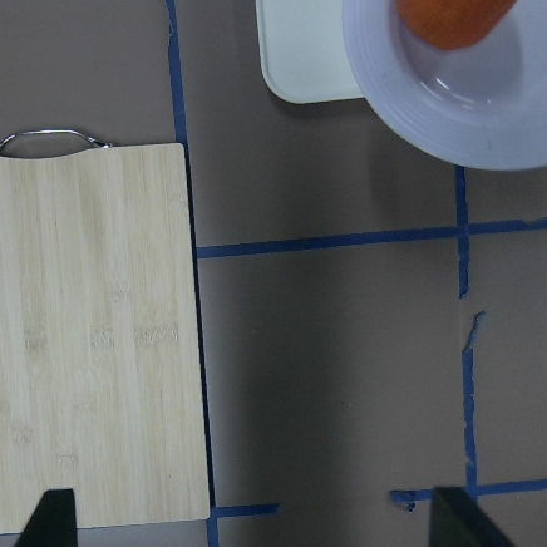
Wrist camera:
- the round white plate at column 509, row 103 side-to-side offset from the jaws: right 20.7 cm
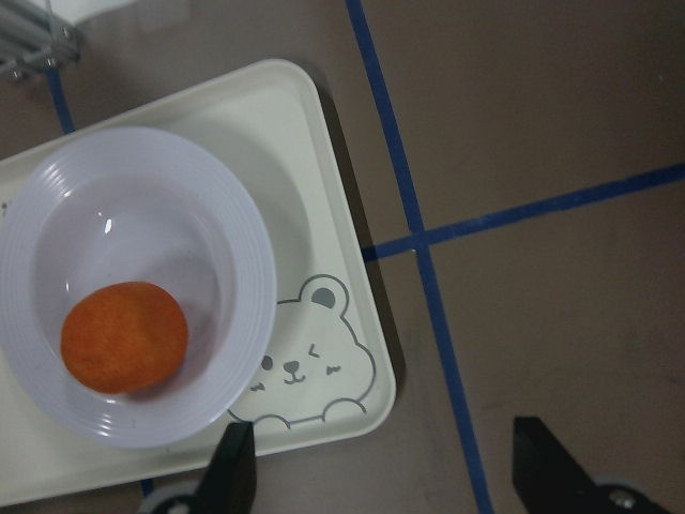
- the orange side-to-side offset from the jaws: left 15.1 cm
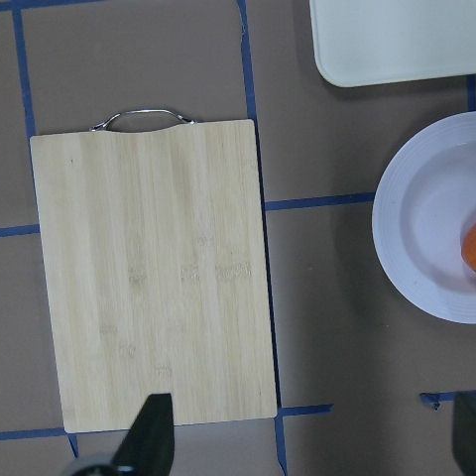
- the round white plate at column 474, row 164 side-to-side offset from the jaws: right 20.2 cm
